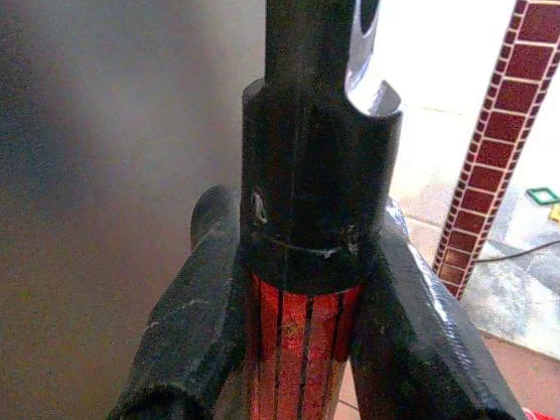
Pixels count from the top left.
When the point at x=515, y=47 and the point at x=417, y=379 are compared by camera distance, the farther is the point at x=515, y=47.
Of the point at x=120, y=55 and the point at x=487, y=71, the more distant from the viewpoint is the point at x=487, y=71.
Looking through the camera, the point at x=452, y=145 is about 26 inches away.
The distance from the point at x=417, y=379 to the point at x=120, y=55 is 13 inches.
Along the camera's viewing axis, the point at x=517, y=205 is 45 inches out.
Straight-line distance, the point at x=515, y=47 to the point at x=487, y=71: 2 inches.
From the look of it, the point at x=522, y=216 is 44 inches from the camera.
